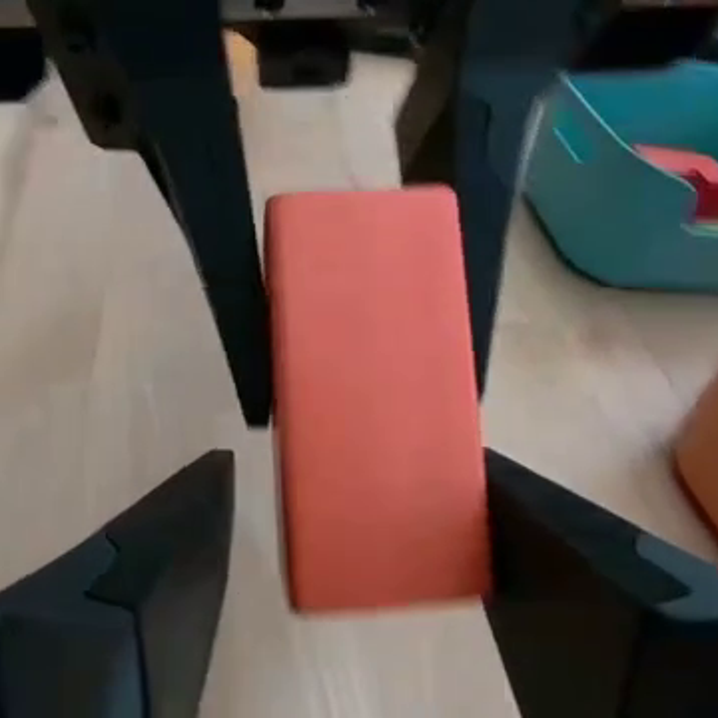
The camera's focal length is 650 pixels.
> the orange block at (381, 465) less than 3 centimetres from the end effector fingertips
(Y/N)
Y.
